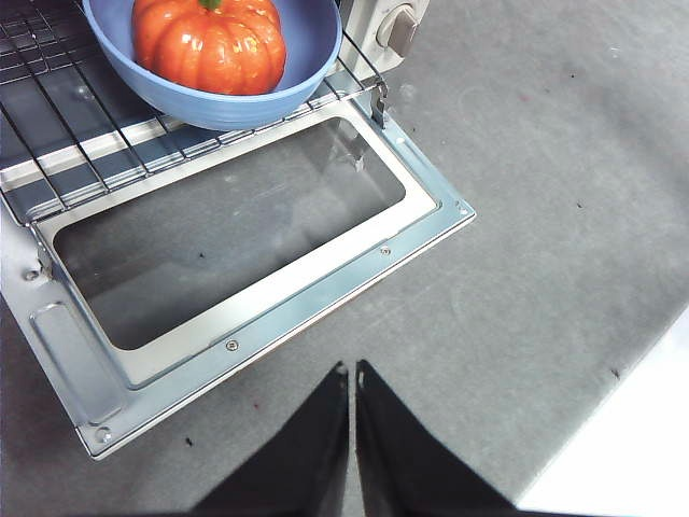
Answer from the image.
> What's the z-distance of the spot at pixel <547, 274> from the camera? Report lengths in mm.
421
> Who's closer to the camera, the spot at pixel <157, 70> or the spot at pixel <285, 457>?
spot at pixel <285, 457>
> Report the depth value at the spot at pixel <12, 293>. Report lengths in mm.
261
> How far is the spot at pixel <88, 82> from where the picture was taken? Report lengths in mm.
355
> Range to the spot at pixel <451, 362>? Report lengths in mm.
359
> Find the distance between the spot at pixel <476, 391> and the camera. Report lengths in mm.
354
